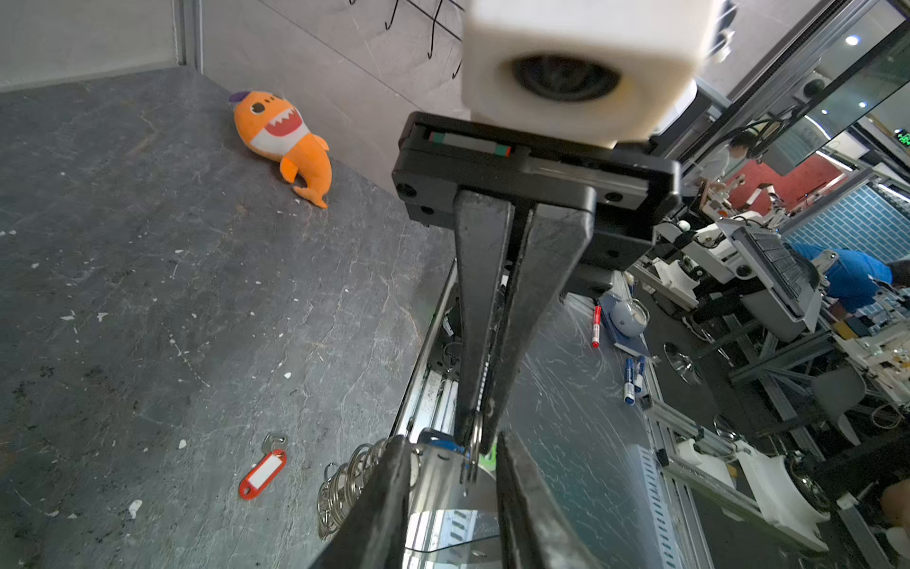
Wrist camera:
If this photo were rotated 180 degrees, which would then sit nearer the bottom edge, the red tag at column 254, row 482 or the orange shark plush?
the orange shark plush
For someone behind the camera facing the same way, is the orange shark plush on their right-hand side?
no
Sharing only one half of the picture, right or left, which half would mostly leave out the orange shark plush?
right
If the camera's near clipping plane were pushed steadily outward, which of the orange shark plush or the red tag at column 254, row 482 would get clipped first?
the red tag
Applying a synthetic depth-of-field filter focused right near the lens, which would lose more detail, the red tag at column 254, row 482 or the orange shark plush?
the orange shark plush
